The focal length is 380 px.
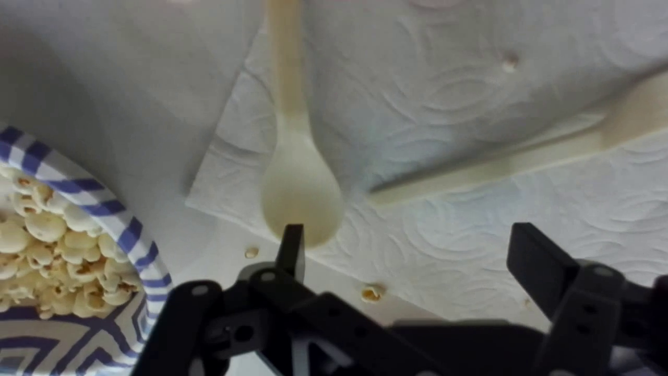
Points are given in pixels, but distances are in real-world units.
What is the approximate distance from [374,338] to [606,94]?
13.3 cm

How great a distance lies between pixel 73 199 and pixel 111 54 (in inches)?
2.14

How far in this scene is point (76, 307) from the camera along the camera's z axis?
19.6cm

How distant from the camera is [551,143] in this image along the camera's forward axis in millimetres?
156

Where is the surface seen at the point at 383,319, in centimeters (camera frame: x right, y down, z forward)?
(2.6, 7.3, 21.7)

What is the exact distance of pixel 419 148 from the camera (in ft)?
0.522

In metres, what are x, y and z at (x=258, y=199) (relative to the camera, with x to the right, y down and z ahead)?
(-0.036, 0.004, 0.174)

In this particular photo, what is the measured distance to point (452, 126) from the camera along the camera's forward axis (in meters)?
0.154

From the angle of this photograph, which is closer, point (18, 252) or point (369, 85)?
point (369, 85)

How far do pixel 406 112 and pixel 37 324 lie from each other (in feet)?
0.716

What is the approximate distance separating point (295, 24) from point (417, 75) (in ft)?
0.157

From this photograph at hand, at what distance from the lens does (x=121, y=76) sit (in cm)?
14.5

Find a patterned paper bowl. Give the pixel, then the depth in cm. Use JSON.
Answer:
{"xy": [130, 232], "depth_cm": 14.2}

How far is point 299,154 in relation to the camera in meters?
0.161

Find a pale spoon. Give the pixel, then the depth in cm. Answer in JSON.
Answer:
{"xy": [291, 122], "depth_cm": 15.3}

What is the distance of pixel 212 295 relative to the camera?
0.105 metres

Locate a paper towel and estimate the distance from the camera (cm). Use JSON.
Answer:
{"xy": [443, 245], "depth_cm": 18.3}

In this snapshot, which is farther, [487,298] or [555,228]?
[487,298]

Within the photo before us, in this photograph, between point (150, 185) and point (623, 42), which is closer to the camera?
point (623, 42)

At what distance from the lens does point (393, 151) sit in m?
0.160
